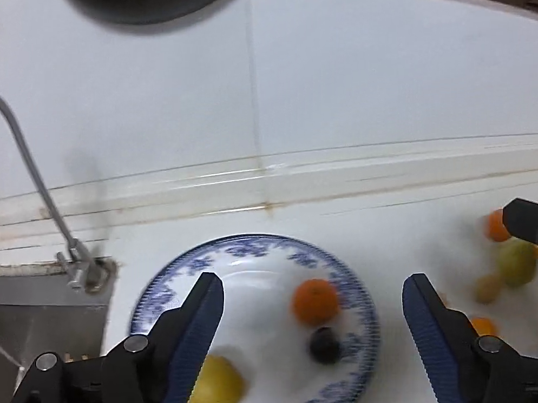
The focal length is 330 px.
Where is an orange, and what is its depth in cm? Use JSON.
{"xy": [315, 298], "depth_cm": 26.3}
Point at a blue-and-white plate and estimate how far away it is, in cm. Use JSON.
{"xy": [294, 398], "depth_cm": 21.8}
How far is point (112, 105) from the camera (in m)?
0.298
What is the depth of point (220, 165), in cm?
37.4
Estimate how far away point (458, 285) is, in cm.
30.7
